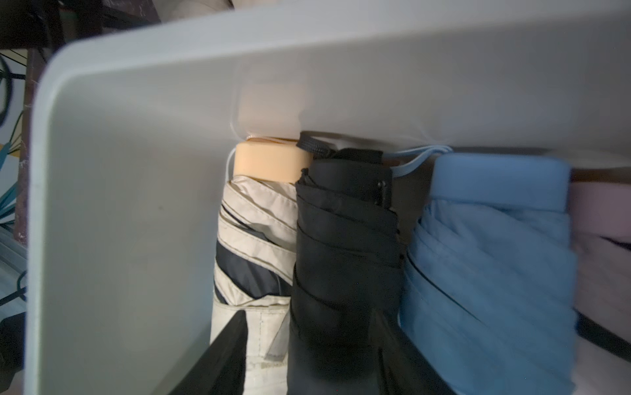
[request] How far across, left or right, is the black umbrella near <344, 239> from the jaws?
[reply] right 1.5 centimeters
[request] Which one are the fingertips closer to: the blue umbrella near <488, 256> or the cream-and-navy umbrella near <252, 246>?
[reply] the cream-and-navy umbrella
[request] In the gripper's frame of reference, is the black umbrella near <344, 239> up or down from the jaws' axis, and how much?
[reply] up 2.4 centimeters
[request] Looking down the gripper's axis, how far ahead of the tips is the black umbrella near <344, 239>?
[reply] around 2.1 centimeters
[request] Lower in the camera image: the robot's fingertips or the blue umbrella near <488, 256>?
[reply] the robot's fingertips
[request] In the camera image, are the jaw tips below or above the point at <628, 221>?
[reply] below
